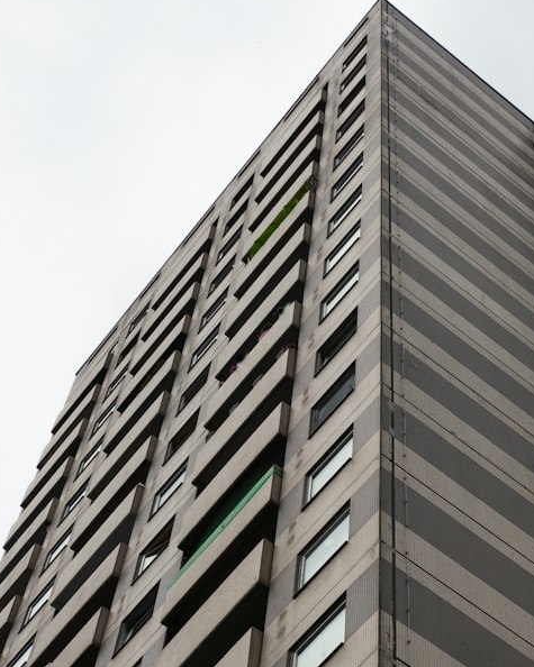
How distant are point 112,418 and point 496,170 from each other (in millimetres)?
15162

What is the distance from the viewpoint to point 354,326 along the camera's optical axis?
27973mm

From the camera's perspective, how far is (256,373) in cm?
3288

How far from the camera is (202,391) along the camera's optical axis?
37041 mm

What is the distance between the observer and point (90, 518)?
128ft

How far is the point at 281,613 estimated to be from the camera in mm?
21808

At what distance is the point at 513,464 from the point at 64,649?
12.8 metres

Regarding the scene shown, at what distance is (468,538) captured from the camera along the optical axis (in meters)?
21.8

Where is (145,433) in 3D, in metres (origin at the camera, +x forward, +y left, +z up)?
(39.55, 3.50, -2.92)

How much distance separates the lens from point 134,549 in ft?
109

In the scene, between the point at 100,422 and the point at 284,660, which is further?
the point at 100,422

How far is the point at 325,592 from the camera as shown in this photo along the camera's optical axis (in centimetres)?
2091

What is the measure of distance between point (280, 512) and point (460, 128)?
2016 centimetres

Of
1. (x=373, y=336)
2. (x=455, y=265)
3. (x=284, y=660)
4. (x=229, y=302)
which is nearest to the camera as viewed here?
(x=284, y=660)

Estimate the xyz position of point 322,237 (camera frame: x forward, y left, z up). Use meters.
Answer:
(35.60, -1.45, 2.53)

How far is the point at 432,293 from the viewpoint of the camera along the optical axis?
95.9 ft

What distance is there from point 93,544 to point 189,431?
157 inches

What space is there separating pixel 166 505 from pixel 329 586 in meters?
12.7

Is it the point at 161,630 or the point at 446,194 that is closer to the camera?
the point at 161,630

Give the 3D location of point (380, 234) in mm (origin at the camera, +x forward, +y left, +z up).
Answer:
(30513, -2568, 2251)

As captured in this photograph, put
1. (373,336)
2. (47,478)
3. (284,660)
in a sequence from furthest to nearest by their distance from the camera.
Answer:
(47,478)
(373,336)
(284,660)

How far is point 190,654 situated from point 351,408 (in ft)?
17.2

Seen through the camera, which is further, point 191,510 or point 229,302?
point 229,302
